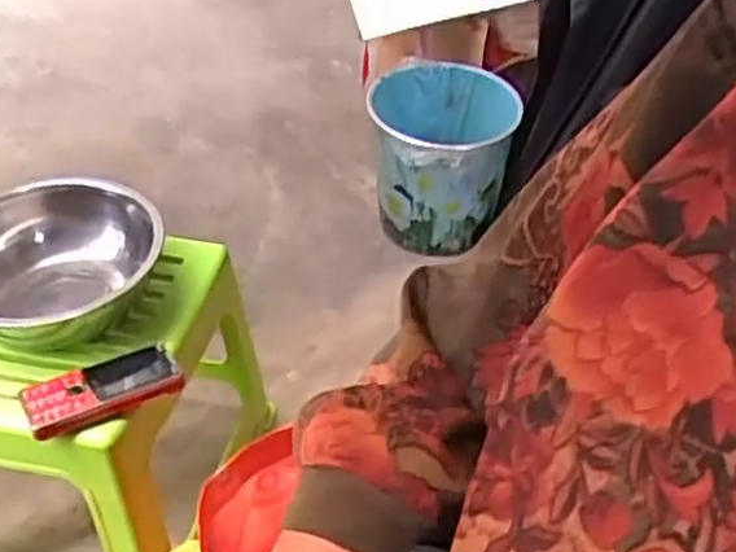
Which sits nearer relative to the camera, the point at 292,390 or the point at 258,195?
the point at 292,390

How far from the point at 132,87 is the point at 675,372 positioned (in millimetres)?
1451

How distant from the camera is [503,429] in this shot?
238mm

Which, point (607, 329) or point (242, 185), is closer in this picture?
point (607, 329)

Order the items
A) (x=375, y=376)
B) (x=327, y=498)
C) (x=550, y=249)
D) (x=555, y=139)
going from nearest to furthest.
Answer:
(x=550, y=249)
(x=327, y=498)
(x=375, y=376)
(x=555, y=139)

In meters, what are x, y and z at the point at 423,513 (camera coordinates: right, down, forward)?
(0.022, 0.095, 0.348)

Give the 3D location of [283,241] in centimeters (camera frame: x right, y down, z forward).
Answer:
(-12.1, -4.9, 125.2)

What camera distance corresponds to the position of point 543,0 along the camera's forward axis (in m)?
1.036

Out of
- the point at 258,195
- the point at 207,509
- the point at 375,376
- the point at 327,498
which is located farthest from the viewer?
the point at 258,195

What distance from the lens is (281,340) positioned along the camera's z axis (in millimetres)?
1146

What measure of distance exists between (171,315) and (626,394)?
688 millimetres

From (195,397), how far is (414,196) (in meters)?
0.387

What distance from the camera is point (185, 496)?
3.144 feet

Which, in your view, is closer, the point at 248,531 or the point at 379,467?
the point at 379,467

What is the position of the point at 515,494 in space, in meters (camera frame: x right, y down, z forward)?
(0.039, 0.058, 0.231)

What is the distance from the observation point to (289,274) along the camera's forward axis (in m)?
1.231

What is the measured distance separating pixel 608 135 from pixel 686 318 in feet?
0.334

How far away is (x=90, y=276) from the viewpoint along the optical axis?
0.876 meters

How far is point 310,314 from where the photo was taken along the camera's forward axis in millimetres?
1179

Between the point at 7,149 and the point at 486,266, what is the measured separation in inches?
49.51

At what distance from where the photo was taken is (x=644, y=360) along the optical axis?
0.739 ft

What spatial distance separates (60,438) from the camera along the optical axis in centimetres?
71.1

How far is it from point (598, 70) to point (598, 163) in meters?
0.803
